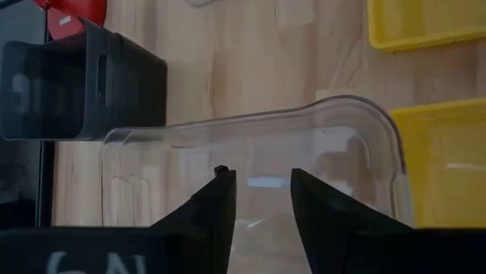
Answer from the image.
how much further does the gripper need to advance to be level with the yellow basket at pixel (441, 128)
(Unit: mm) 131 millimeters.
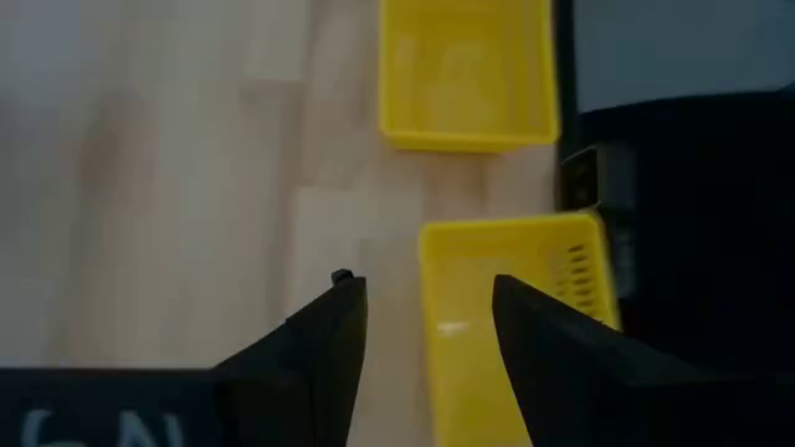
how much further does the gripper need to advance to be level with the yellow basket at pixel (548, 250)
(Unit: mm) 183 millimeters.
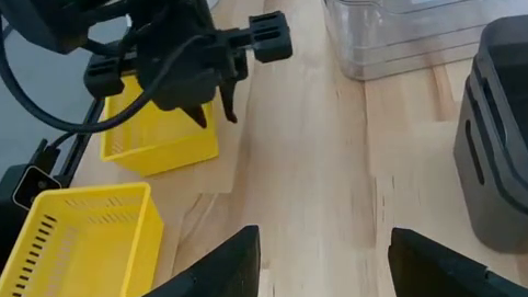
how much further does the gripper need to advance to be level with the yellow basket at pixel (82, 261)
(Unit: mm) 192 millimeters.
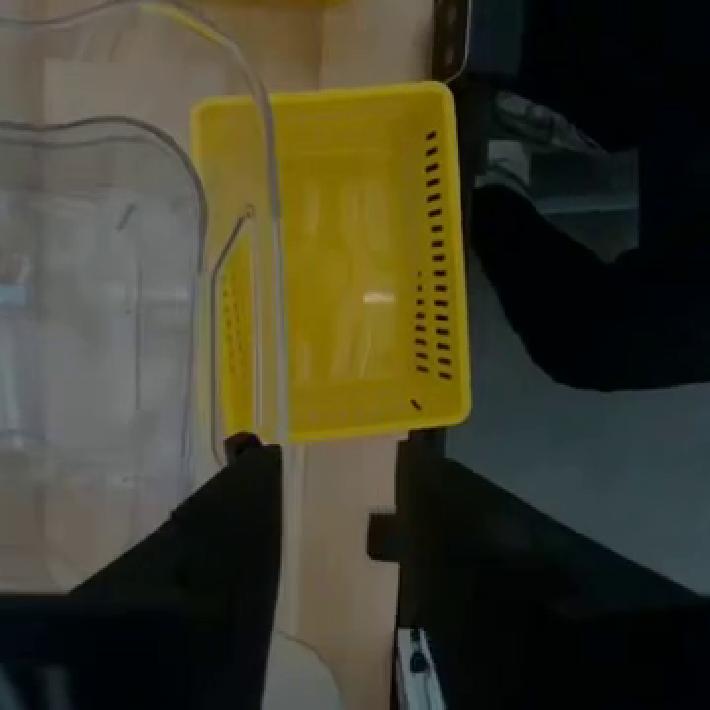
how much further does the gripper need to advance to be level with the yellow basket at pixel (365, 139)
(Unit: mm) 257 millimeters.
